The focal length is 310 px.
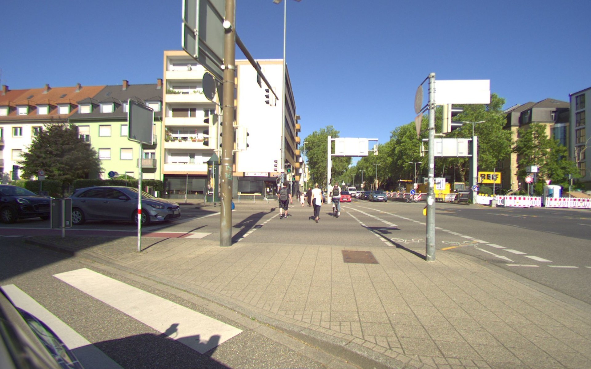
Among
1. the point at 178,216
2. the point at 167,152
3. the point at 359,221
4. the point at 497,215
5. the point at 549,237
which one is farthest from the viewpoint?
the point at 167,152

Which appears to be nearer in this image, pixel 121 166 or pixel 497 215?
pixel 497 215

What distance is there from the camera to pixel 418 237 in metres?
8.92

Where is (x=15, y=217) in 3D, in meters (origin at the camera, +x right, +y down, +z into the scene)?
(-10.70, 1.29, 11.95)

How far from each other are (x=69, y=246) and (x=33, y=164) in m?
36.9

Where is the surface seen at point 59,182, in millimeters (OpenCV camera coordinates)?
(-24649, -127, 32756)

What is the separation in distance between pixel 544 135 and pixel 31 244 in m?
59.1

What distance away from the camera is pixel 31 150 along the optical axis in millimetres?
37283

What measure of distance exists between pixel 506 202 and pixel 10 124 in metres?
60.8

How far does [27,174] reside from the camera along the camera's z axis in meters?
35.0

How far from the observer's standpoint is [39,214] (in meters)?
12.7

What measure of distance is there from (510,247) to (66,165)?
142 ft

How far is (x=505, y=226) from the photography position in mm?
11584

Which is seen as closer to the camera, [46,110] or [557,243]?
[557,243]

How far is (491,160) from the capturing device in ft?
178

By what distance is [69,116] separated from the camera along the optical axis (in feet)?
135

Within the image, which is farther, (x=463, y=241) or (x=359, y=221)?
(x=359, y=221)

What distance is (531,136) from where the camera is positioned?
1835 inches

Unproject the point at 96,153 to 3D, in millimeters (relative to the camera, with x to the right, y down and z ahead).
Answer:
(-25434, -3834, 40127)

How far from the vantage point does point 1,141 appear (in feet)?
138

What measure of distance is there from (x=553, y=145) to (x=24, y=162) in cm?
7003

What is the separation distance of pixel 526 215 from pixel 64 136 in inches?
1787

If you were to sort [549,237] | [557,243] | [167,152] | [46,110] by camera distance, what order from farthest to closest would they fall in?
1. [46,110]
2. [167,152]
3. [549,237]
4. [557,243]
